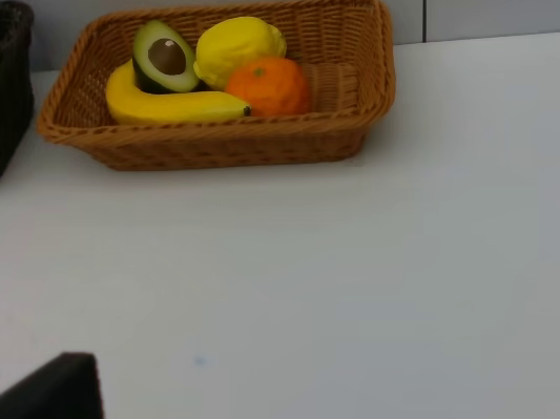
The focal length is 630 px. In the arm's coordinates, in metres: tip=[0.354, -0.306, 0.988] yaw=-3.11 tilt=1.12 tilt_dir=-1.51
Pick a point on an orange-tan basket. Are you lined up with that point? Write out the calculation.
Orange-tan basket: pixel (221, 145)
Where the gripper would land if lowered straight down: below the picture
Error right in the picture ≈ -0.115 m
Error up in the picture ≈ 0.343 m
Picture right, in the arm's axes = (cos(yaw), sin(yaw)) = (cos(-3.11), sin(-3.11)) = (-1.000, -0.032)
Picture up, in the arm's axes = (-sin(yaw), cos(yaw)) = (0.032, -1.000)
Move = error right · picture right + error up · picture up = -0.115 · (-1.000, -0.032) + 0.343 · (0.032, -1.000) = (0.126, -0.339) m
Target = tip + move = (0.354, -0.306) + (0.126, -0.339) = (0.480, -0.645) m
Length of the move = √(0.126² + (-0.339)²) = 0.362 m
Lined up (within 0.02 m)? 0.362 ≥ 0.02, so no
